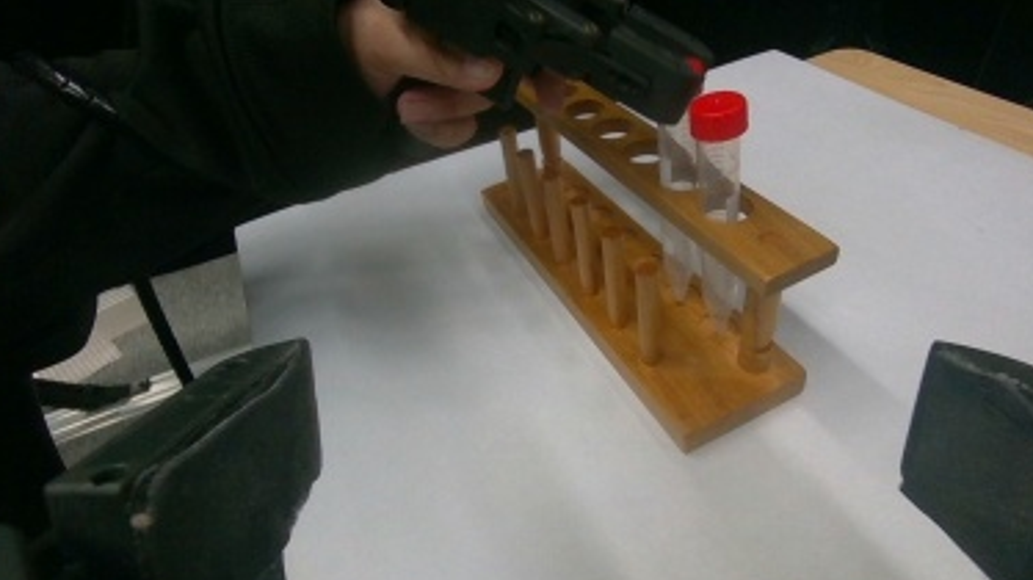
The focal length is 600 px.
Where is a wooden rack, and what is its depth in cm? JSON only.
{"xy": [711, 377], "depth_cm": 27.8}
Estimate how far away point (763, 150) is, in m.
0.441
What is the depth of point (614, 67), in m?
0.225
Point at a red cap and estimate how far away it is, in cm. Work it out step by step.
Pixel: (719, 106)
Edges: (691, 116), (747, 116)
Apparent size = 747 - 691 = 56 px
Physical size ≈ 2.0 cm
Distance from the camera = focal length · physical size / apparent size = 600 · 2.0 / 56 = 21.4 cm
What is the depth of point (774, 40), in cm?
137.9
